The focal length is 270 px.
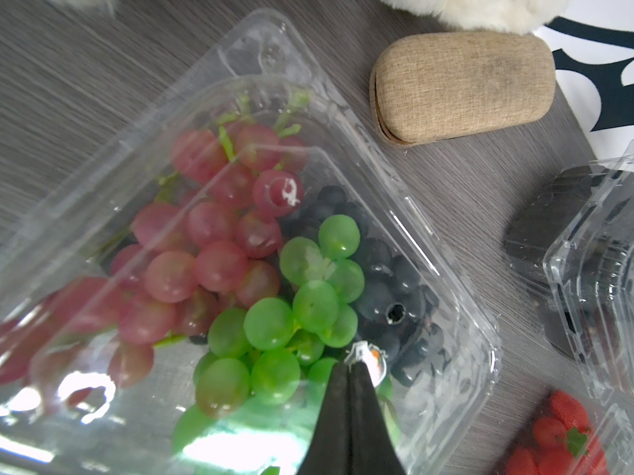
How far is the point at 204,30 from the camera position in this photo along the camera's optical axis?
5.40 inches

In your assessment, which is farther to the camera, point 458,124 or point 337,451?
point 458,124

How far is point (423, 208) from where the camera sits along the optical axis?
0.669 feet

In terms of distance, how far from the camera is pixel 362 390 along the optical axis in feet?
0.257

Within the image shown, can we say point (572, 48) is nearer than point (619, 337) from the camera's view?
No

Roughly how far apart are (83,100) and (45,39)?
0.076 ft

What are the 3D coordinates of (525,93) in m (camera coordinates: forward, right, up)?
(0.168, 0.146, 0.095)

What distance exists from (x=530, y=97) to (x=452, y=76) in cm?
7.8

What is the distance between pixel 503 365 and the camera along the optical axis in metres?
0.280

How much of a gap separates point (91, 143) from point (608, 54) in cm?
40.0

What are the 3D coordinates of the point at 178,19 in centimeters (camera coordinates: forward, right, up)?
(13.3, -6.6, 9.9)

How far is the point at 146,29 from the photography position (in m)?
0.131

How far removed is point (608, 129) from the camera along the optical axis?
0.875 feet

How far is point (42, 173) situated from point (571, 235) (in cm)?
32.0

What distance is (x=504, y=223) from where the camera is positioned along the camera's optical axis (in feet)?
0.781

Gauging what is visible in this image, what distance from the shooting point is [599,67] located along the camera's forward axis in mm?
224

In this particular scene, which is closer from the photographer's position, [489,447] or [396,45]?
[396,45]

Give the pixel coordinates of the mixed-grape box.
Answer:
(203, 254)
